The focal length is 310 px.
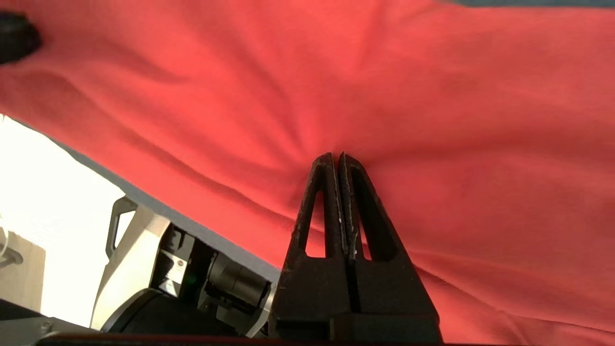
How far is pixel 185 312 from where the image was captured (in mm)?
427

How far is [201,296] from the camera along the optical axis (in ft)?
2.137

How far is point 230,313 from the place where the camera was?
2.151ft

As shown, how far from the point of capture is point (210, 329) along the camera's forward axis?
0.418 meters
